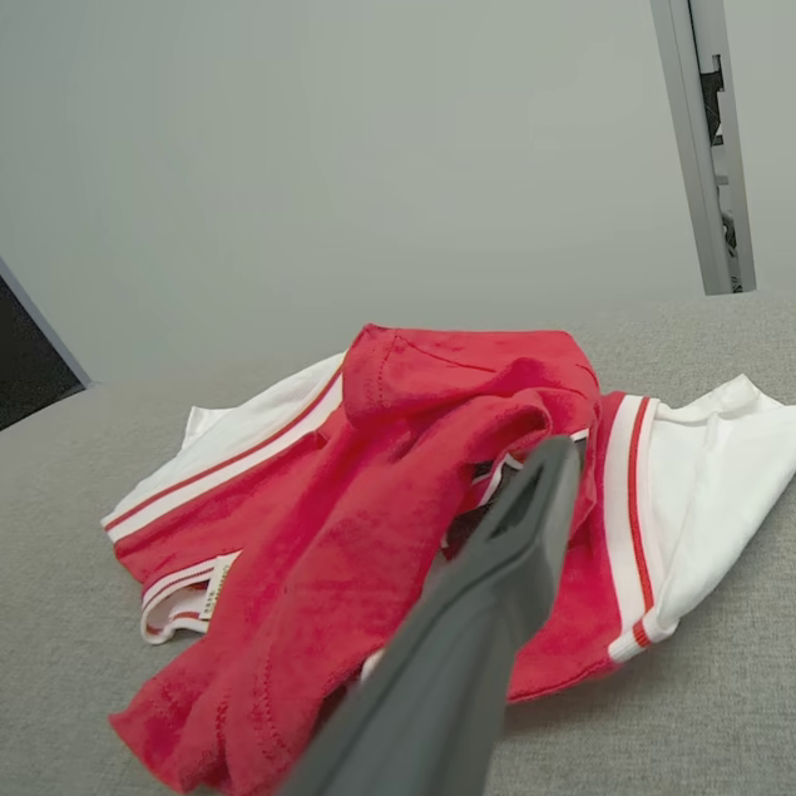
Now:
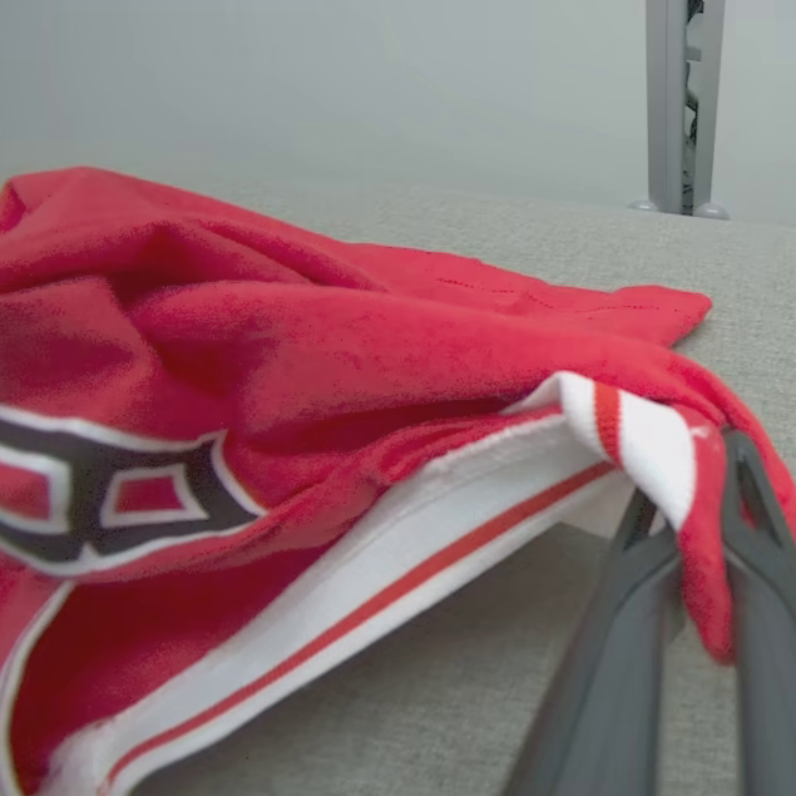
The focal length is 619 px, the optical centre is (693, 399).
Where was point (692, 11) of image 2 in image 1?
[714, 147]
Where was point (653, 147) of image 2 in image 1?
[702, 256]
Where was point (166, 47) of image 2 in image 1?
[319, 259]
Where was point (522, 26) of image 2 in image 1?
[586, 188]
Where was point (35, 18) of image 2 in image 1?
[218, 256]
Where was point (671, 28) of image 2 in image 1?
[701, 165]
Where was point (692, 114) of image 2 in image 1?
[727, 228]
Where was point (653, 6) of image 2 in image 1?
[684, 153]
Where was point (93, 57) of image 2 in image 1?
[263, 277]
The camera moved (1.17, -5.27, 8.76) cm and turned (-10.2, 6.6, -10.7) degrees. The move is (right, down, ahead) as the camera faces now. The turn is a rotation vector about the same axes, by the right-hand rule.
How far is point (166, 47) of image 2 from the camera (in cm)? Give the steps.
Match in image 1: (319, 259)
Lens distortion: too large to triangulate
Estimated depth ≈ 57.6 cm
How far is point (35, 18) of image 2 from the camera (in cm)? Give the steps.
Match in image 1: (218, 256)
Lens distortion: too large to triangulate
Estimated depth ≈ 56.6 cm
